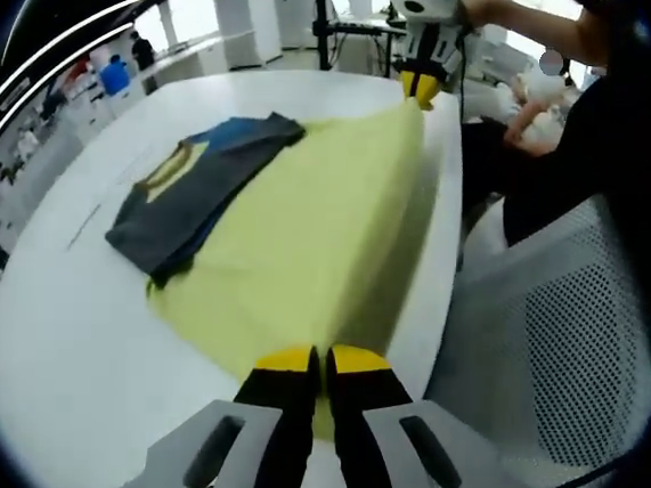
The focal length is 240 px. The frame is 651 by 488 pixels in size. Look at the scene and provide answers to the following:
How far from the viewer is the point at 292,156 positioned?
31.8 cm

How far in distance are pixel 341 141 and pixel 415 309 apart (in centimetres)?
24.5

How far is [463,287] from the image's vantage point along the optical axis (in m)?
0.207

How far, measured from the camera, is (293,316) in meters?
0.191

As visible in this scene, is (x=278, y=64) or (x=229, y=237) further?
(x=278, y=64)

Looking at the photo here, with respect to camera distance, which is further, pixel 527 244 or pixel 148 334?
pixel 148 334

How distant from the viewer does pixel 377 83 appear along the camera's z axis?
486mm

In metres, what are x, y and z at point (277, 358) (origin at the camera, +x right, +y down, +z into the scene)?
(-0.021, 0.050, 0.096)

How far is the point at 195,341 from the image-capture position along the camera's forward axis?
0.601 feet

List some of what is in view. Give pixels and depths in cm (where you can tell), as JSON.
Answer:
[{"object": "yellow cloth", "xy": [310, 232], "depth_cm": 24.3}, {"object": "round white table", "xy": [59, 317]}, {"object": "grey mesh chair", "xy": [567, 363]}]

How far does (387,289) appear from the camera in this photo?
0.683ft

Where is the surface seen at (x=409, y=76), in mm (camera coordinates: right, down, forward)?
(107, -209, 238)

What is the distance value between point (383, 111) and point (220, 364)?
1.475 feet

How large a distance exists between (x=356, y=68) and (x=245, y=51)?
7.903 ft

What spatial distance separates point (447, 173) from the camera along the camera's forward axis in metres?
0.292

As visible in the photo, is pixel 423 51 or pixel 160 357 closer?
pixel 160 357

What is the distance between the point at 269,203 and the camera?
26.8 cm

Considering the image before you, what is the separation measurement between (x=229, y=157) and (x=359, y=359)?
32.1 centimetres
